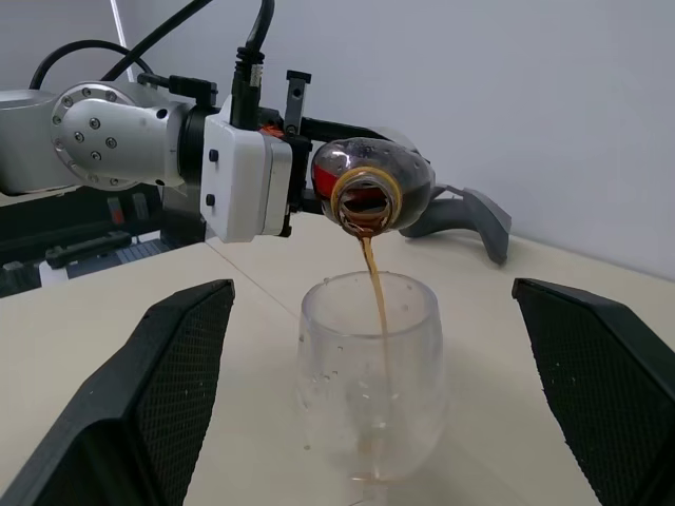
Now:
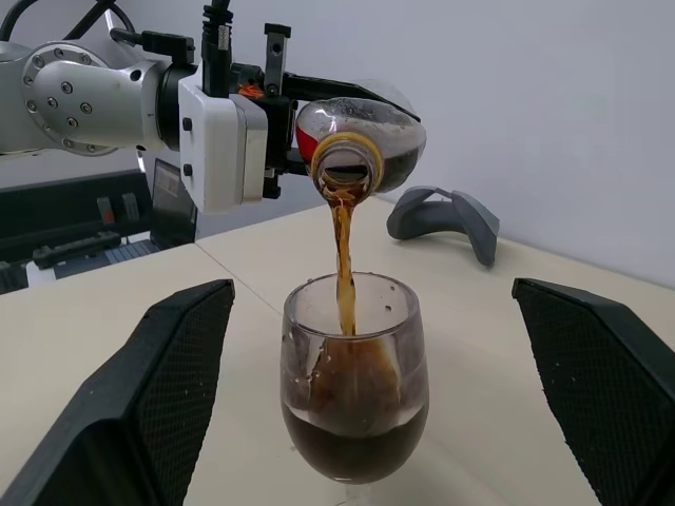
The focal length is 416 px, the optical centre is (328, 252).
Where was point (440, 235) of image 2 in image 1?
[451, 233]
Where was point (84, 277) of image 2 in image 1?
[97, 277]
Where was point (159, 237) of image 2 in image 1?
[169, 236]
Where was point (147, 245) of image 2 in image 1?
[157, 244]
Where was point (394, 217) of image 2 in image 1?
hidden
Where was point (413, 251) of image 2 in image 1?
[426, 250]
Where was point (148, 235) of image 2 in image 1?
[158, 234]
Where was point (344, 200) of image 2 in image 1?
moved
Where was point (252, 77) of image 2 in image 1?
moved
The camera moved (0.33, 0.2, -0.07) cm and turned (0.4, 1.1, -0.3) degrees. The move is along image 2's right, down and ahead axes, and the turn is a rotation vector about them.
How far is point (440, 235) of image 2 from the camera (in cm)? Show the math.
In image 1: (451, 233)
Lens distortion: small
Corrected for the turn = (451, 233) rotated by (-0.4, -1.1, 0.3) degrees = (442, 237)
Disparity in x = 442 - 440 = 2 px, too small to triangulate
Depth ≈ 66.1 cm
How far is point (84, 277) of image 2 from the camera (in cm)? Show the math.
In image 1: (97, 277)
Lens distortion: small
Corrected for the turn = (97, 277) rotated by (-0.4, -1.1, 0.3) degrees = (86, 279)
Disparity in x = 86 - 84 = 2 px, too small to triangulate
Depth ≈ 59.4 cm
